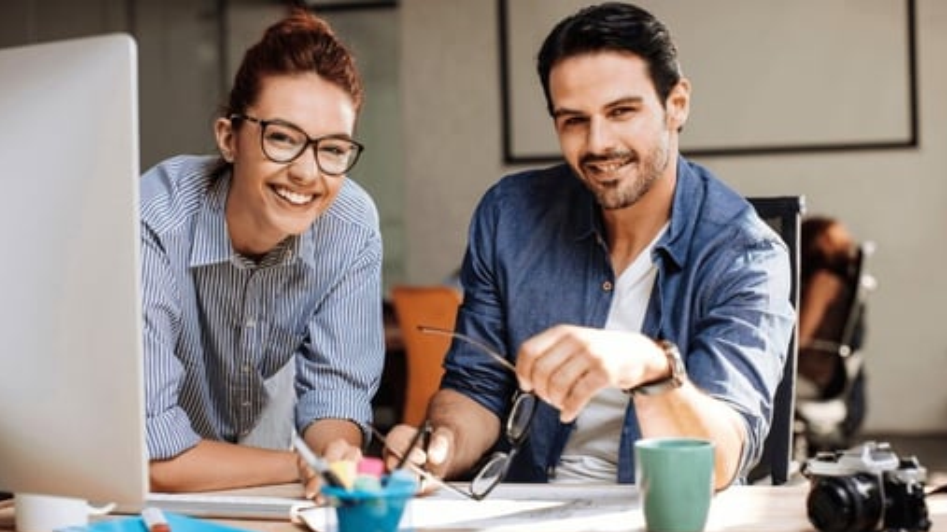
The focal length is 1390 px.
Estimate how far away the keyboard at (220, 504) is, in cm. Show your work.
Edge pixels: (145, 503), (308, 508)
Actual span ≈ 18.8 cm
Apparent span = √((308 − 145)² + (508 − 503)²) = 163 px
Depth = focal length × actual span / apparent span = 1390 × 18.8 / 163 = 160.3 cm
